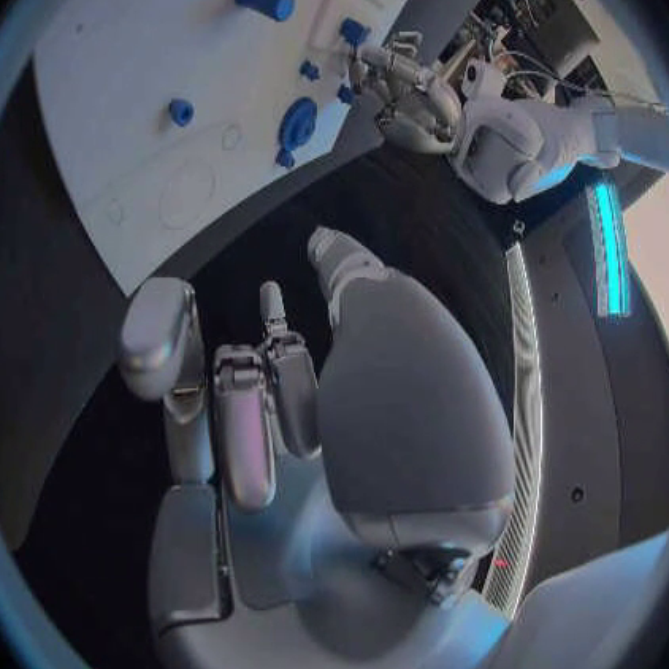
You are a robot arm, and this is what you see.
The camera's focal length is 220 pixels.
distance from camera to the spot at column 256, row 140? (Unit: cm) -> 19.0 centimetres
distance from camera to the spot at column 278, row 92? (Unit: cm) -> 15.9 centimetres
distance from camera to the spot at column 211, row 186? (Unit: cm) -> 18.3 centimetres
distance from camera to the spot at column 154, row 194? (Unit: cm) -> 12.3 centimetres
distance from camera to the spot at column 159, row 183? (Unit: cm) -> 12.1 centimetres
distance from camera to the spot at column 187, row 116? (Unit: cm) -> 8.6 centimetres
